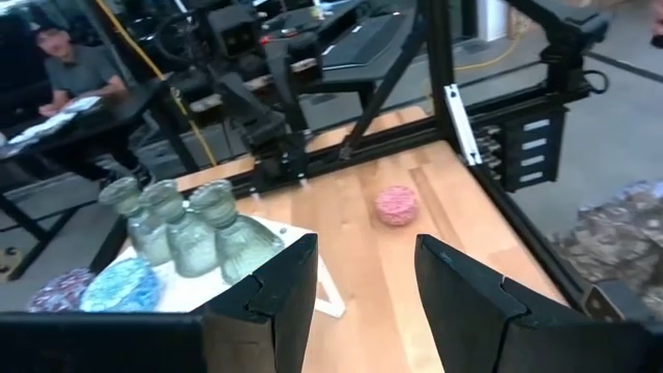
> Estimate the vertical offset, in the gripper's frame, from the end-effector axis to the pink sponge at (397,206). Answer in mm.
Move 146 millimeters down.
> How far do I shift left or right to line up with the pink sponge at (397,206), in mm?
Estimate: 85 millimeters right.
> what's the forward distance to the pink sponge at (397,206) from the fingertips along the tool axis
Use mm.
Roughly 383 millimeters.
